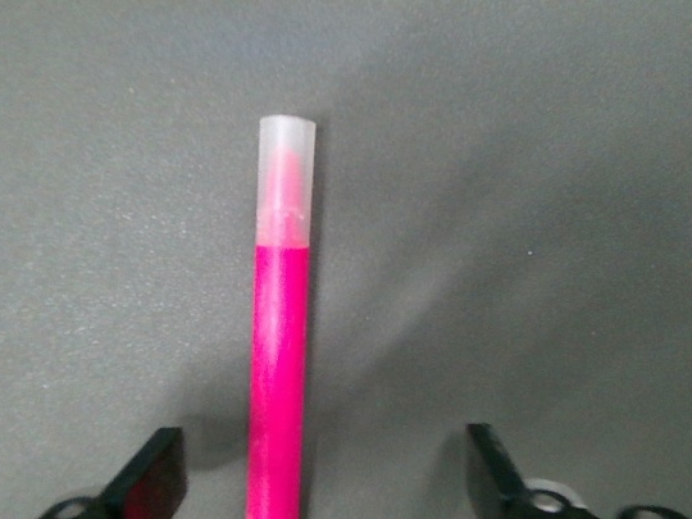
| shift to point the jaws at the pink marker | Left: 1.3 centimeters; up: 4.3 centimeters |
